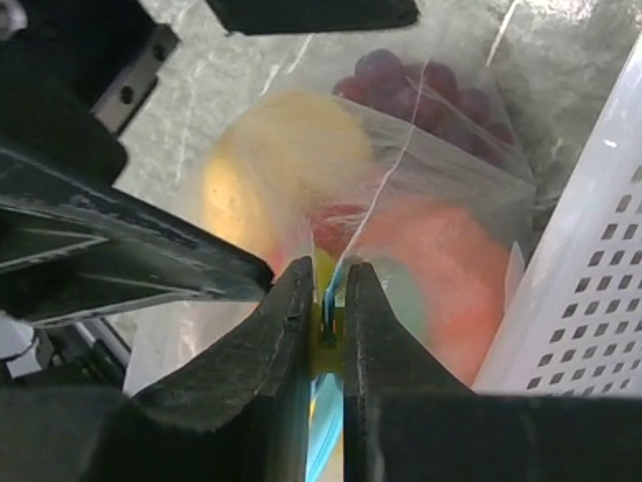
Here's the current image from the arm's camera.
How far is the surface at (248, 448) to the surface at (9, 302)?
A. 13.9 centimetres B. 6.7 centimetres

A. 13.9 centimetres

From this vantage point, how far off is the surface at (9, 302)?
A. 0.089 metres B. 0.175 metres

B. 0.175 metres

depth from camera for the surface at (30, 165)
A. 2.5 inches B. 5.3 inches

B. 5.3 inches

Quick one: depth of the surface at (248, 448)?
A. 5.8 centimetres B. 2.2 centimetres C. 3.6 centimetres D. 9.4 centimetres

A. 5.8 centimetres

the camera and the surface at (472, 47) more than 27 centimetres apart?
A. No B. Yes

B. Yes

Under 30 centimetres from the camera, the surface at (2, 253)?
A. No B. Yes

B. Yes

